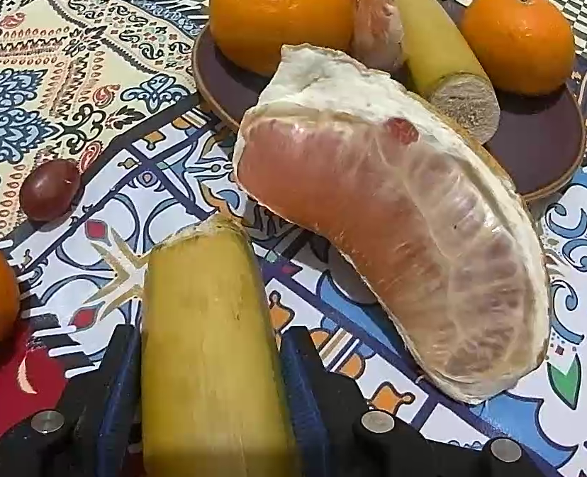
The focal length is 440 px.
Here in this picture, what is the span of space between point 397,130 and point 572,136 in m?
0.116

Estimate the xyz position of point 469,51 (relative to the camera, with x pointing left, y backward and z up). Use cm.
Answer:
(-8.0, -16.9, 7.9)

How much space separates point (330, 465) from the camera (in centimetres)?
7.2

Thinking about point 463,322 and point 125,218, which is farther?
point 125,218

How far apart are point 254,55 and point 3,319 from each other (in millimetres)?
138

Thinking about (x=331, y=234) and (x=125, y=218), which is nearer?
(x=331, y=234)

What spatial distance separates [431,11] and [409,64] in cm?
4.6

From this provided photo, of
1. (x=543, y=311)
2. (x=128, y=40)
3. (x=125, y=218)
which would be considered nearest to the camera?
(x=543, y=311)

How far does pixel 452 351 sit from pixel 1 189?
17.6 cm

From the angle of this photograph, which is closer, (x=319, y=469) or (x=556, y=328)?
(x=319, y=469)

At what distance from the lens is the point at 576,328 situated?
12.8 cm

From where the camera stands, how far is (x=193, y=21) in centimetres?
22.2

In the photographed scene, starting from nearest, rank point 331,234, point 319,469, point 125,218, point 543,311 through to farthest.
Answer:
point 319,469 < point 543,311 < point 331,234 < point 125,218

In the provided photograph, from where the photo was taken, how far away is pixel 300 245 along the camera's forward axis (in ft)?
0.483

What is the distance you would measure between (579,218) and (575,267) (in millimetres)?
26

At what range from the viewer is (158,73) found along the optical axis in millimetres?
194

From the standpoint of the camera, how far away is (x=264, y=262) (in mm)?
144

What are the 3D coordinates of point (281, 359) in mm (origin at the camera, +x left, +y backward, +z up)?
(2, -106, -30)

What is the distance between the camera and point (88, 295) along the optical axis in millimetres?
130

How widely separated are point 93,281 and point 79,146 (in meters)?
0.069

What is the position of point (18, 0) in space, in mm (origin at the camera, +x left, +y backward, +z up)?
(217, -270, 201)

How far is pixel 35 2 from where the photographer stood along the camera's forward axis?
0.686 ft

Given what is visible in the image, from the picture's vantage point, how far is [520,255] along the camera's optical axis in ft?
0.345
